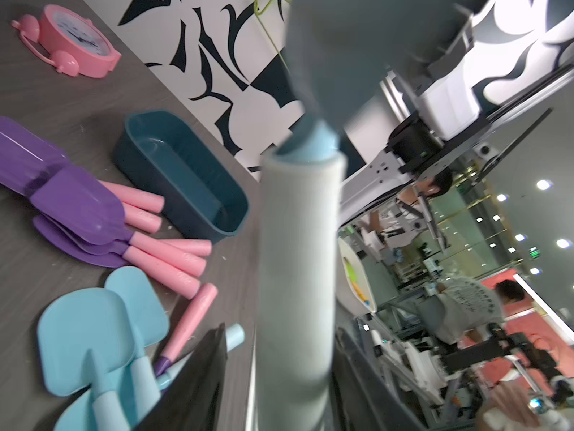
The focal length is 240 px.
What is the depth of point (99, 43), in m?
0.451
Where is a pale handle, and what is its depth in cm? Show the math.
Location: (168, 274)
Edges: (125, 251), (197, 291)
Apparent size = sqrt((197 - 125)**2 + (291 - 251)**2) = 82 px
Physical size ~ 10.2 cm
Depth = focal length * physical size / apparent size = 240 * 10.2 / 82 = 29.9 cm
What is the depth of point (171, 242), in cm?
35.2
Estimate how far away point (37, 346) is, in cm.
21.1
